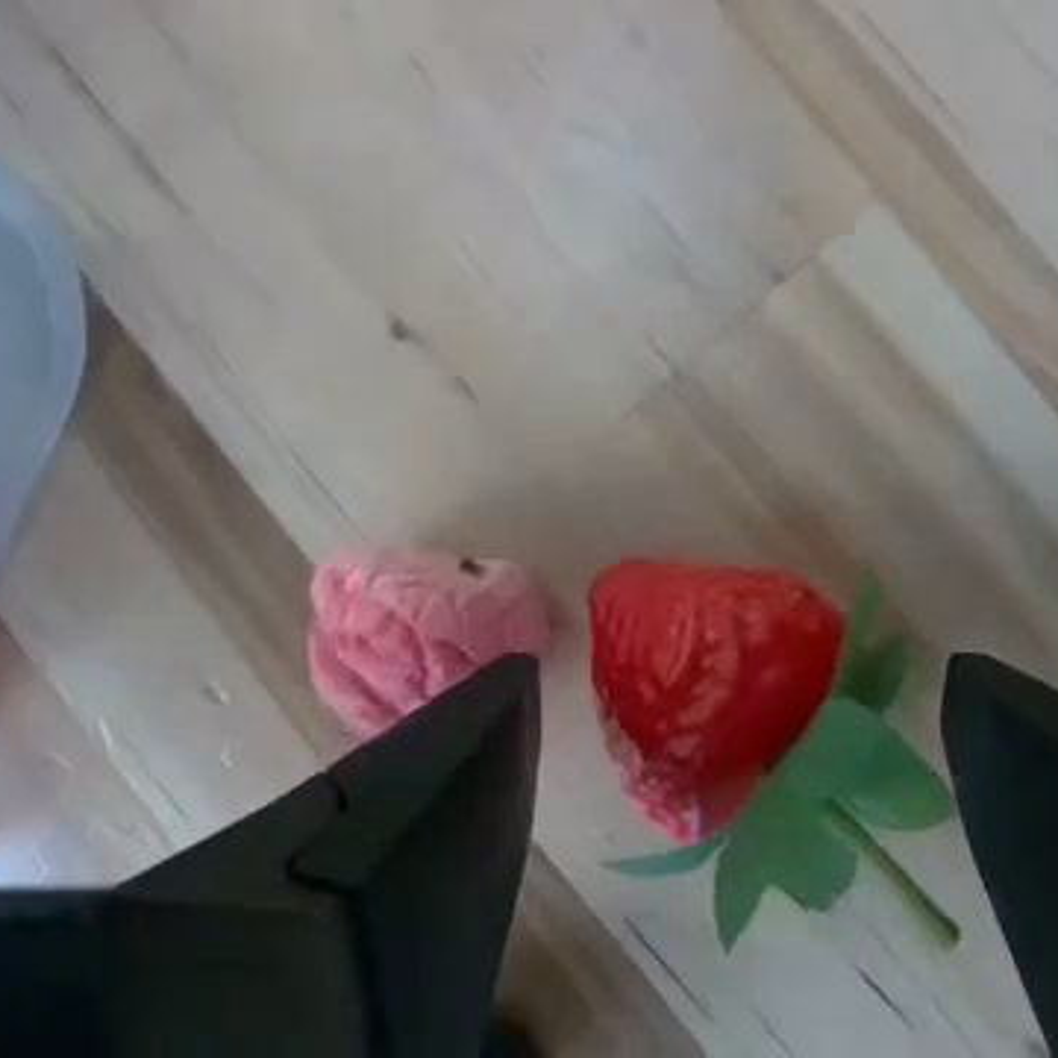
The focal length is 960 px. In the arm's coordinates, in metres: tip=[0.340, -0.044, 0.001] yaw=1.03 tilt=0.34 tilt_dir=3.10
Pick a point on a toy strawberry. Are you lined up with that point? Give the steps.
Toy strawberry: pixel (712, 683)
Spot straight below the gripper: (762, 704)
Offset right in the picture ~ -0.003 m
Offset up in the picture ~ 0.005 m
Picture right, in the arm's axes = (cos(yaw), sin(yaw)) = (cos(1.03), sin(1.03)) = (0.515, 0.857)
Picture up, in the arm's axes = (-sin(yaw), cos(yaw)) = (-0.857, 0.515)
Move = offset right * picture right + offset up * picture up = -0.003 * (0.515, 0.857) + 0.005 * (-0.857, 0.515) = (-0.006, 0.000) m
Target = tip + move = (0.340, -0.044) + (-0.006, 0.000) = (0.334, -0.044) m
Distance to move = sqrt((-0.006)**2 + 0.000**2) = 0.006 m
Lined up (within 0.02 m)? 0.006 < 0.02, so yes
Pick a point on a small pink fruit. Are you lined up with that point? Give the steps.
Small pink fruit: pixel (427, 636)
Spot straight below the gripper: (762, 704)
Offset right in the picture ~ -0.037 m
Offset up in the picture ~ 0.008 m
Picture right, in the arm's axes = (cos(yaw), sin(yaw)) = (cos(1.03), sin(1.03)) = (0.515, 0.857)
Picture up, in the arm's axes = (-sin(yaw), cos(yaw)) = (-0.857, 0.515)
Move = offset right * picture right + offset up * picture up = -0.037 * (0.515, 0.857) + 0.008 * (-0.857, 0.515) = (-0.026, -0.028) m
Target = tip + move = (0.340, -0.044) + (-0.026, -0.028) = (0.314, -0.072) m
Distance to move = sqrt((-0.026)**2 + (-0.028)**2) = 0.038 m
Lined up (within 0.02 m)? 0.038 >= 0.02, so no
